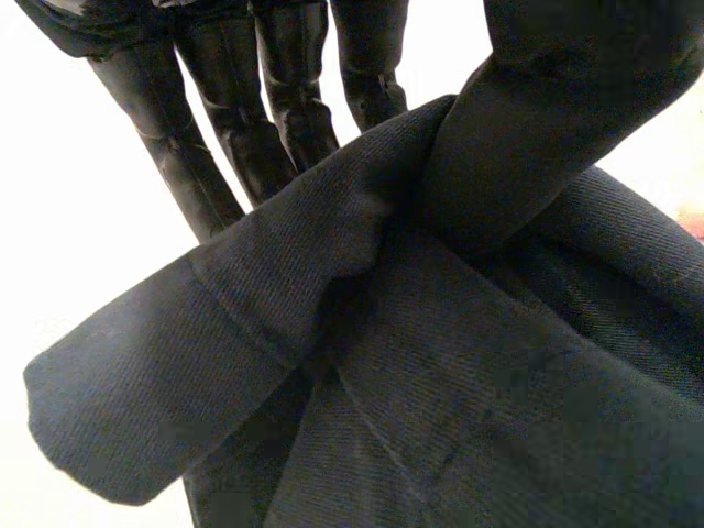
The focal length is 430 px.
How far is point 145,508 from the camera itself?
585 mm

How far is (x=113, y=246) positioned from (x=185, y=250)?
0.315 feet

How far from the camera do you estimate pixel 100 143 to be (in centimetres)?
62.1

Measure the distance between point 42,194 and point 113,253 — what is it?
12.1 centimetres

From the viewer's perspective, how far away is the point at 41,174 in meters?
0.590

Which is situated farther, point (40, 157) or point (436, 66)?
point (436, 66)

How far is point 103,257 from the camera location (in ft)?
1.986

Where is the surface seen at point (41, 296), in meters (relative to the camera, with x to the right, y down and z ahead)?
(-0.418, 0.039, 0.574)

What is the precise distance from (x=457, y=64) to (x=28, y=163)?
0.755 m

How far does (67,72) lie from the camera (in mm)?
616

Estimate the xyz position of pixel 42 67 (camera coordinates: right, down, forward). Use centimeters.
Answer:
(-43.9, -28.3, 60.6)

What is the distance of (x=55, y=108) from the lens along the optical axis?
0.605 meters

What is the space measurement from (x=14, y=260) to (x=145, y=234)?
0.163 m

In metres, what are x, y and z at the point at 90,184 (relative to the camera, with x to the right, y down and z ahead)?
(-0.373, -0.119, 0.610)

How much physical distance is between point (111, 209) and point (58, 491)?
380mm

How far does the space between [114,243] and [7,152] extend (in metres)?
0.180

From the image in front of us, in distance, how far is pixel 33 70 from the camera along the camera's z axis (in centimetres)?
60.1

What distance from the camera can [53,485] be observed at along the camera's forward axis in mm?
554

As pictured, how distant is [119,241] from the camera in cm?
61.5
